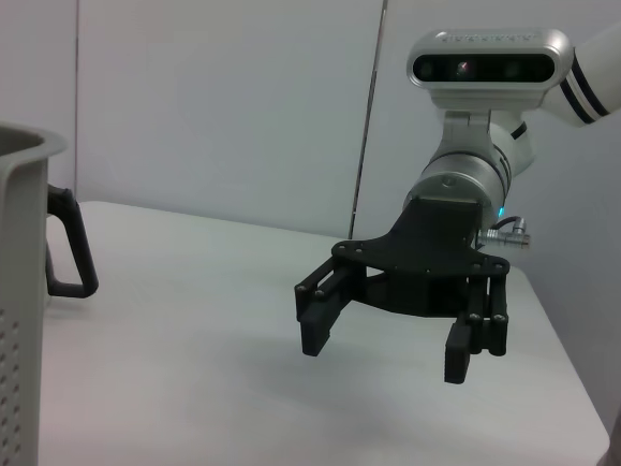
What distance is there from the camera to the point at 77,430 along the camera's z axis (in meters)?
0.408

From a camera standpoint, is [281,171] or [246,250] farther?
[281,171]

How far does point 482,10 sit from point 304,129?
259 millimetres

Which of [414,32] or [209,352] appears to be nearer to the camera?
[209,352]

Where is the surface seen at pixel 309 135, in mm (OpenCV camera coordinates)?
(-1, -128, 860)

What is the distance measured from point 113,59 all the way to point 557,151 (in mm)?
581

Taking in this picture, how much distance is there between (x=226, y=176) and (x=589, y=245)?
0.480 m

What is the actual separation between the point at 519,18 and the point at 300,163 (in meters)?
0.319

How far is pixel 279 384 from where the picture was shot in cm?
48.7

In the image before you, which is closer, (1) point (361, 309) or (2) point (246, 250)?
(1) point (361, 309)

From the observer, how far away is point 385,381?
20.18 inches

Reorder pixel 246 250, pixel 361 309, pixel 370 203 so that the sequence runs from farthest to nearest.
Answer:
1. pixel 370 203
2. pixel 246 250
3. pixel 361 309

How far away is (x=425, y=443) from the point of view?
439 millimetres

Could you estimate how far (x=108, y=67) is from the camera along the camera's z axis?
0.871 metres

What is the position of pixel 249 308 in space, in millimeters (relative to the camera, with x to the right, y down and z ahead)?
(-58, 71, 613)

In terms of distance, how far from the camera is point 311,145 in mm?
863

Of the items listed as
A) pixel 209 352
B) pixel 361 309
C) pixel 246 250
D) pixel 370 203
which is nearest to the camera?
pixel 209 352

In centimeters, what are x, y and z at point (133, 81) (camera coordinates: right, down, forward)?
(-23.5, -20.2, 87.2)

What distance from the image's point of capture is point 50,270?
55.0 cm

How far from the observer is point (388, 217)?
0.875 m

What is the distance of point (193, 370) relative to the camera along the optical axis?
19.34 inches

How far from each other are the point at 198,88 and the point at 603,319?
60.9 cm

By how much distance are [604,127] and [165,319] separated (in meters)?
0.567
